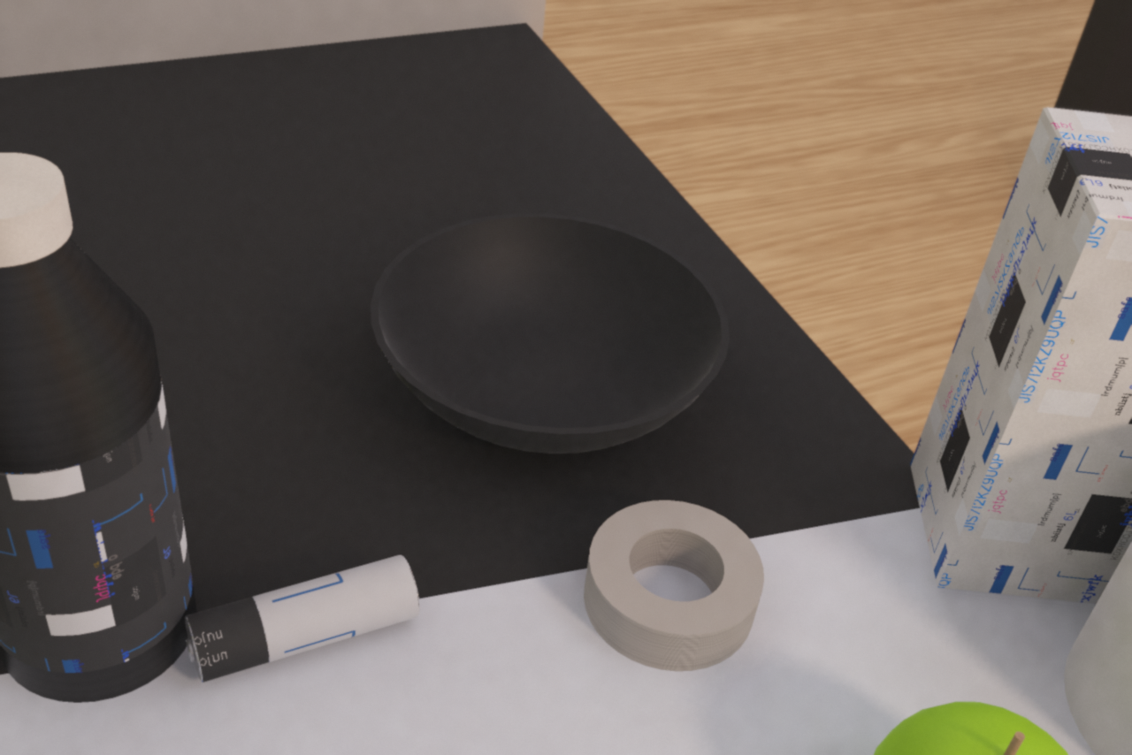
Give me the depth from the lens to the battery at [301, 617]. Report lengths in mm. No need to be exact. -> Approximately 385 mm.
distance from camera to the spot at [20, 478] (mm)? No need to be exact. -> Approximately 315 mm.
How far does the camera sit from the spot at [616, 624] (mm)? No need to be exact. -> Approximately 402 mm.
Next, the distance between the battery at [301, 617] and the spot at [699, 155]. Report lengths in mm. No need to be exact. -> Approximately 1646 mm.
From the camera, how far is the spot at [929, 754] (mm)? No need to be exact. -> Approximately 329 mm.
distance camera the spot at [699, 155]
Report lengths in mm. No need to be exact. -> Approximately 1949 mm.
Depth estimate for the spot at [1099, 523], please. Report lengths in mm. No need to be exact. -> Approximately 417 mm.
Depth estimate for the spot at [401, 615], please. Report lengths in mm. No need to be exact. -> Approximately 399 mm.
